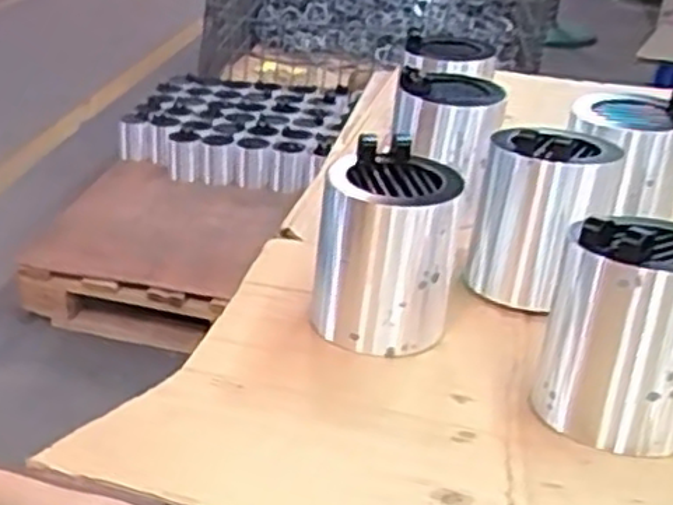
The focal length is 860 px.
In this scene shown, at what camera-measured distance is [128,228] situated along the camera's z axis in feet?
6.88

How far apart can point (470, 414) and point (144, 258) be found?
1.46 meters

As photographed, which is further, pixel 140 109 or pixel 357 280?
pixel 140 109

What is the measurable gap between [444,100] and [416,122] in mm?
31

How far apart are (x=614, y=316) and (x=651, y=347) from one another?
2.4 centimetres

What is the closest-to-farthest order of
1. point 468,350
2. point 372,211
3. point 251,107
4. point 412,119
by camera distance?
point 372,211 < point 468,350 < point 412,119 < point 251,107

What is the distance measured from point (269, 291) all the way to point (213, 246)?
1320 mm

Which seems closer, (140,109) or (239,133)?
(239,133)

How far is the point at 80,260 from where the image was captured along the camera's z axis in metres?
1.89

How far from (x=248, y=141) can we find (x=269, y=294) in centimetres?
172.5

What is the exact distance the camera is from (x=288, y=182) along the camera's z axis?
7.561ft

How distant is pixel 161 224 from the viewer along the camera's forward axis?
213.0cm

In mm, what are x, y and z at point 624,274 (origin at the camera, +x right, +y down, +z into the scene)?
(144, 12, 475)

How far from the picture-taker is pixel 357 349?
585 millimetres

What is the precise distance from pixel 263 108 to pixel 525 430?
215.2 cm

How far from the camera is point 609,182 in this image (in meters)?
0.63

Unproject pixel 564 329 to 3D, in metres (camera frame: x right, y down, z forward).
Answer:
(0.126, 0.044, 0.518)

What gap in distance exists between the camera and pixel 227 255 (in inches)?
74.47

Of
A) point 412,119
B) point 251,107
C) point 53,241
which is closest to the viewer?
point 412,119

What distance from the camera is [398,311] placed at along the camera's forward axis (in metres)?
0.57

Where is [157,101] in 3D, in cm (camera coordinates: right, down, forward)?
(-55.3, -46.8, 262.9)

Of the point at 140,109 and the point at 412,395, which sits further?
the point at 140,109

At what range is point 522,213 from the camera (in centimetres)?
63.6
